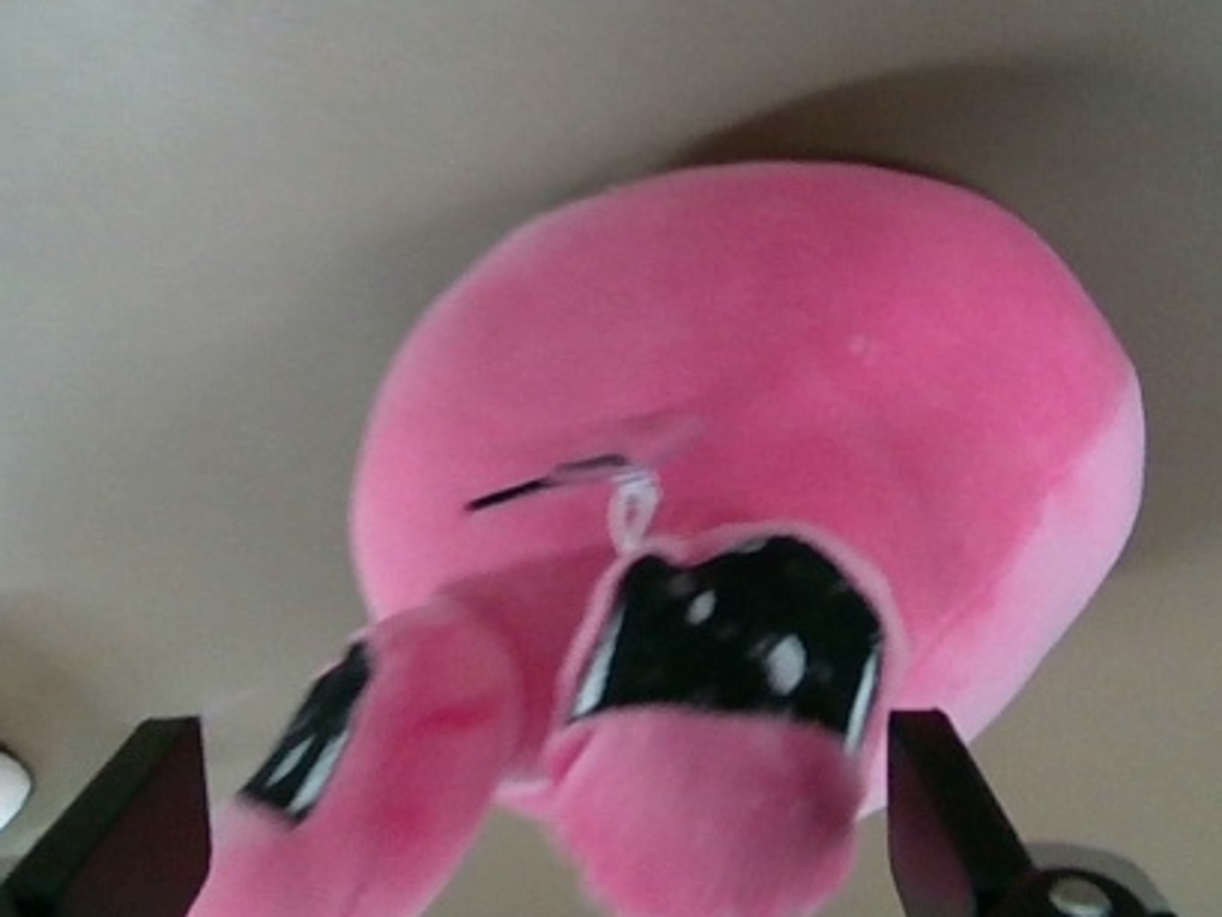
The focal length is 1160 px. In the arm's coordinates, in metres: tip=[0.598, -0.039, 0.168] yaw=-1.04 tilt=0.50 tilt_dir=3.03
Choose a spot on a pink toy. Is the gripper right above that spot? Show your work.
Pink toy: at (754, 464)
Spot straight below the gripper: (567, 694)
Offset right in the image ≈ 0.017 m
Offset up in the image ≈ 0.009 m
Image right, in the arm's axes = (cos(yaw), sin(yaw)) = (cos(-1.04), sin(-1.04)) = (0.506, -0.862)
Image up, in the arm's axes = (-sin(yaw), cos(yaw)) = (0.862, 0.506)
Move = offset right × image right + offset up × image up = 0.017 × (0.506, -0.862) + 0.009 × (0.862, 0.506) = (0.016, -0.010) m
Target = tip + move = (0.598, -0.039) + (0.016, -0.010) = (0.614, -0.049) m
Distance to move = √(0.016² + (-0.010)²) = 0.019 m
Lined up (within 0.02 m)? 0.019 < 0.02, so yes
